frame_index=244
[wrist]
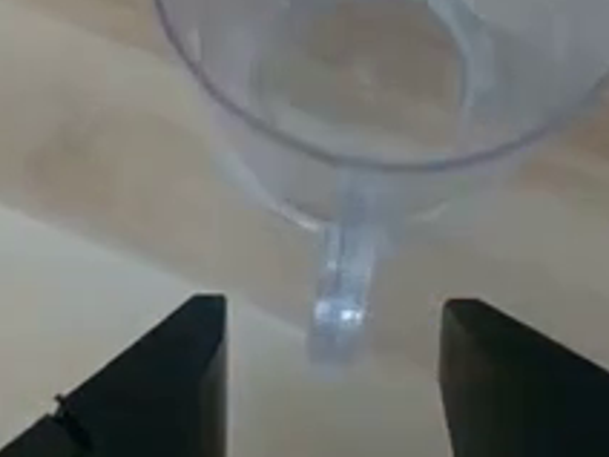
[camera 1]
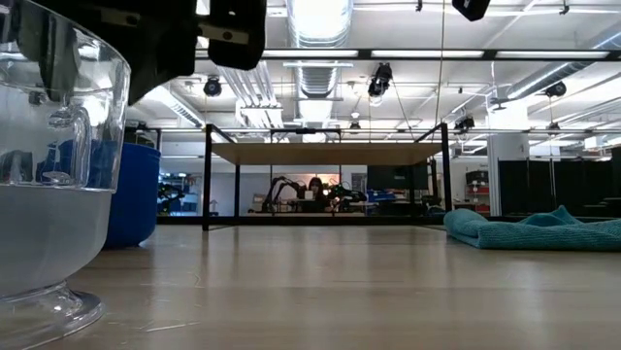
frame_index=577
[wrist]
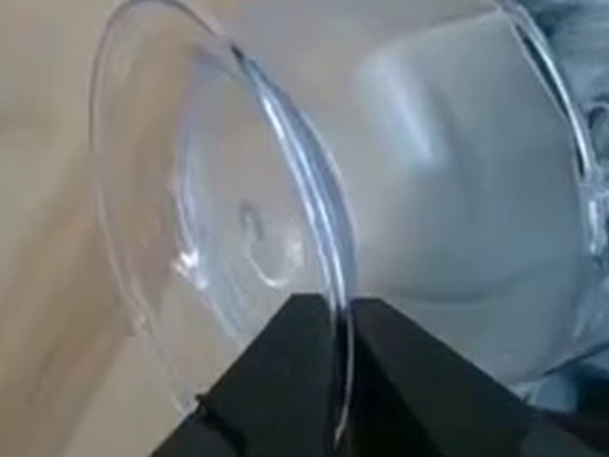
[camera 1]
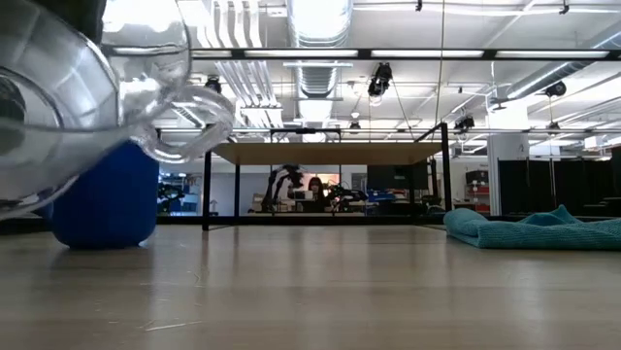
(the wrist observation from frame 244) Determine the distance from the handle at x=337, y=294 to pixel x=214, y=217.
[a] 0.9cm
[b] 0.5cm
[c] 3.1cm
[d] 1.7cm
[c]
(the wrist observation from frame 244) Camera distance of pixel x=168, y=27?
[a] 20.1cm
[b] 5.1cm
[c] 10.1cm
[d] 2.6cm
[a]
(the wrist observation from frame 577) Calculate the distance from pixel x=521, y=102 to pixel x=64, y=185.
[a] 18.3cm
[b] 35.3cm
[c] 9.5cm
[c]
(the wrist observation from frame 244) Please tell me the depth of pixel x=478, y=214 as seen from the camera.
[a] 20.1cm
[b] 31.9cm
[a]
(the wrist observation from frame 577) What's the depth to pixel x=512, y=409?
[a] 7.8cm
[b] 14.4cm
[a]
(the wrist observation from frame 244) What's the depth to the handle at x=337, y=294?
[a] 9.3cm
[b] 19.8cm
[b]
